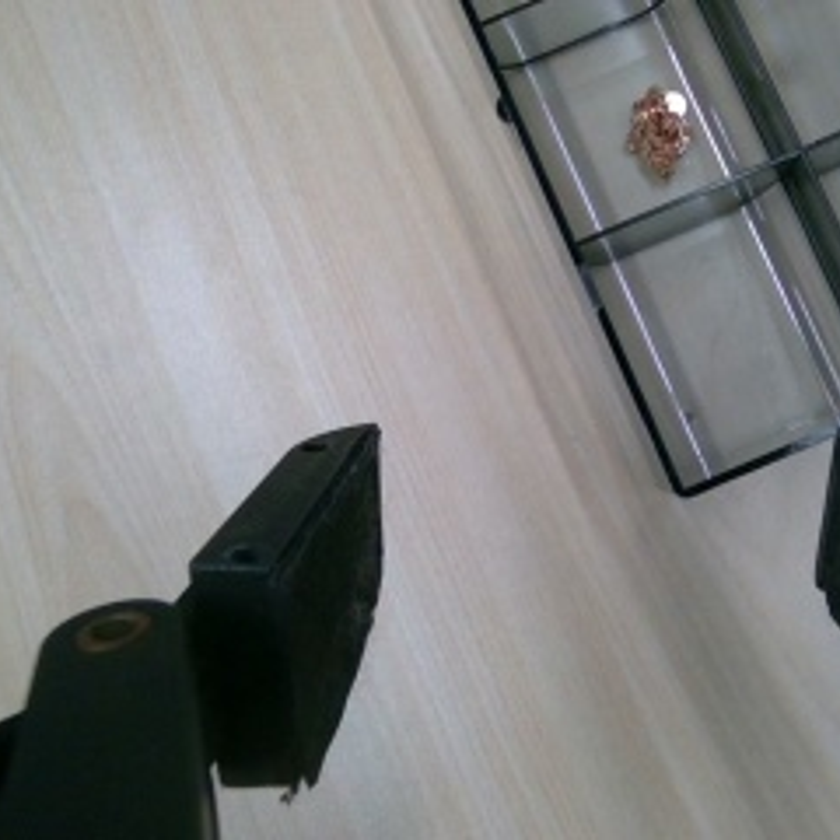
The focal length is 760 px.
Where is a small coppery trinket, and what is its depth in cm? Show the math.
Location: (656, 127)
Edges: (650, 173), (670, 91)
Span in the image = √((670 - 650)² + (173 - 91)²) = 84 px
Actual span ≈ 2.3 cm
Distance = focal length · actual span / span in the image = 760 · 2.3 / 84 = 20.8 cm
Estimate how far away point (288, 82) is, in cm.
21.0
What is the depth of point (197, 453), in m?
0.20
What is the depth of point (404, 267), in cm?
20.5
